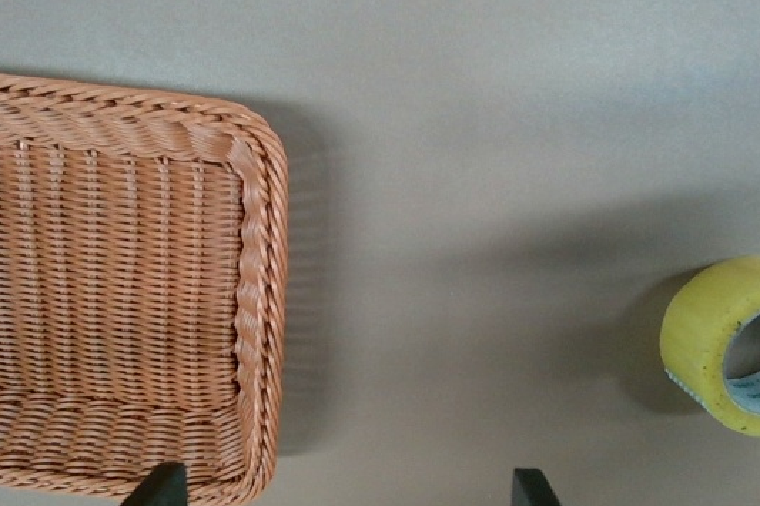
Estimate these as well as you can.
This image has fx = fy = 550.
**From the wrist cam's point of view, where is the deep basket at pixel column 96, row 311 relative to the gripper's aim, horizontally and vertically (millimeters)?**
184 mm to the left, then 29 mm up.

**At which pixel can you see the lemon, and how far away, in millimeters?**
Not in view.

